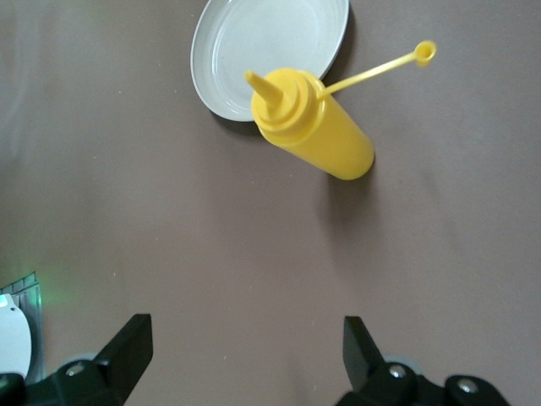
forward reach from the jaw tips to the cream plate at x=270, y=43 (centimetres) ... 23.3
the yellow squeeze bottle at x=313, y=128 vertical alignment error from the gripper's centerline, hand camera (centimetres) ... up by 10.1
gripper advance to level with the yellow squeeze bottle at x=313, y=128 (centimetres) ... 4.0
the cream plate at x=270, y=43 alignment move from the gripper axis (centimetres) ... right by 1.1 / up by 21.7
side shift to align with the yellow squeeze bottle at x=313, y=128 (centimetres) ... right by 3.5
